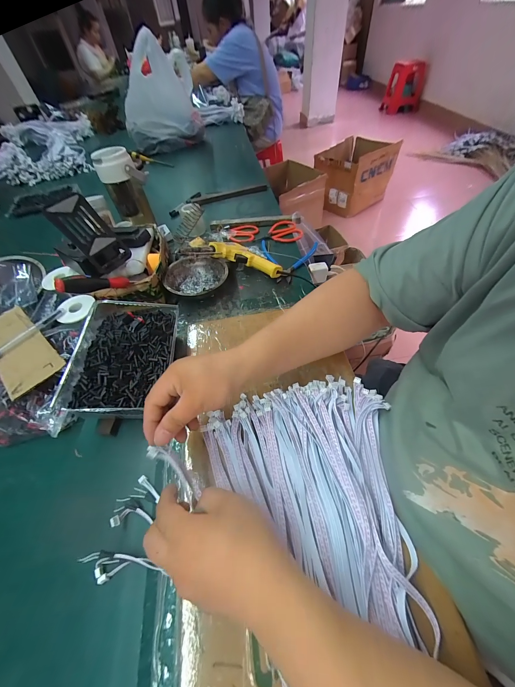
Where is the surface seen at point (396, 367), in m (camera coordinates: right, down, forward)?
(0.264, 0.045, 0.478)

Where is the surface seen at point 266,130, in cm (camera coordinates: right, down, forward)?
(5.7, -137.5, 162.5)

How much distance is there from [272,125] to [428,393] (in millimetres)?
1984

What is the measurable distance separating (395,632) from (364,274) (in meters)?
0.360

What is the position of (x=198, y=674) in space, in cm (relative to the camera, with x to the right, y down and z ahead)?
(-5.2, 29.1, 22.1)

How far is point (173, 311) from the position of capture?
0.425m

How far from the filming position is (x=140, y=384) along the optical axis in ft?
1.183

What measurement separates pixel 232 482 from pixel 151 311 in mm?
287

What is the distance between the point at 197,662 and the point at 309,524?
0.150 meters

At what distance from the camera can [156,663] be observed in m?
0.233

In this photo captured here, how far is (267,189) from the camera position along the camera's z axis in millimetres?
772

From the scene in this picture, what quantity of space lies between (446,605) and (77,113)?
2.048m

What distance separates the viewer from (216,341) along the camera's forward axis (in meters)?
0.447

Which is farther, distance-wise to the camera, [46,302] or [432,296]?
[46,302]

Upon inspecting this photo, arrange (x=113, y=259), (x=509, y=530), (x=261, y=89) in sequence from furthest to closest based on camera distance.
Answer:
(x=261, y=89) → (x=113, y=259) → (x=509, y=530)

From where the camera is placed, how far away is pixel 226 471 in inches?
12.24

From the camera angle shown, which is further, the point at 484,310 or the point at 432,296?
the point at 432,296

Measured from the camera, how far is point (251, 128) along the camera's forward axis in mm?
1542

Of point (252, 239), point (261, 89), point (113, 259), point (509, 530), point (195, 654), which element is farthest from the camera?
point (261, 89)

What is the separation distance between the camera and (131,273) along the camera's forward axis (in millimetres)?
461

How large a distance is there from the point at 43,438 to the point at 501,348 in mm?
553

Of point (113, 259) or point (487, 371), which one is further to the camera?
point (113, 259)

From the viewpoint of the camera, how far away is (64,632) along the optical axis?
24.8 centimetres
